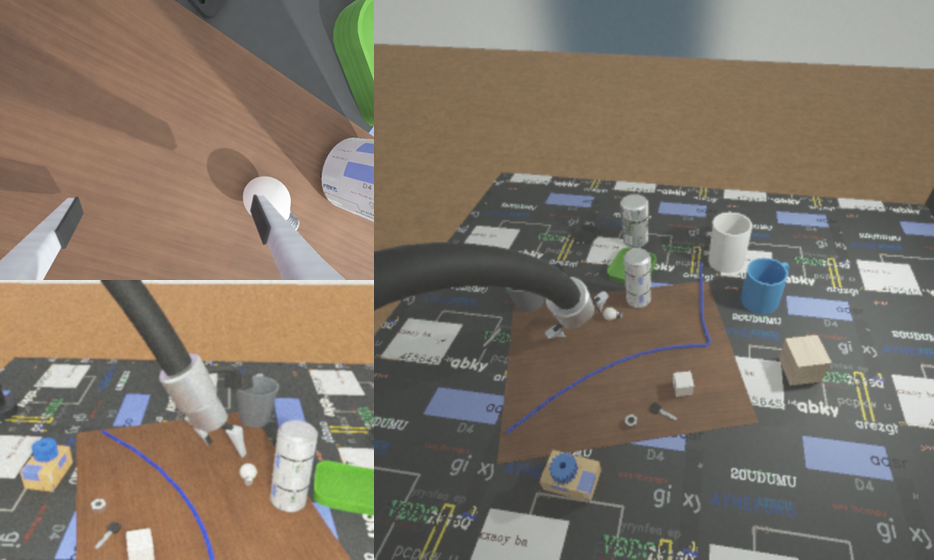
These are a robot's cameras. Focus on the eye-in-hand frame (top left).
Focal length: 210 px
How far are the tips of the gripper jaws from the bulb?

58 mm

